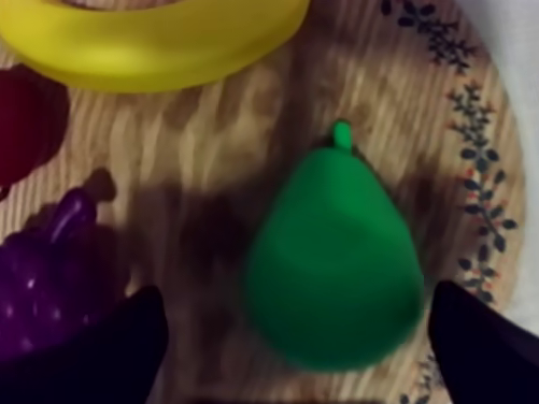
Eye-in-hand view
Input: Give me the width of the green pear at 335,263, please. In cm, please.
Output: 6
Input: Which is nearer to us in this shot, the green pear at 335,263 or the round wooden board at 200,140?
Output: green pear
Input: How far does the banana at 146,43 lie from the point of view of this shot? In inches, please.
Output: 5
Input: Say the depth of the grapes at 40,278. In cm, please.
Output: 12
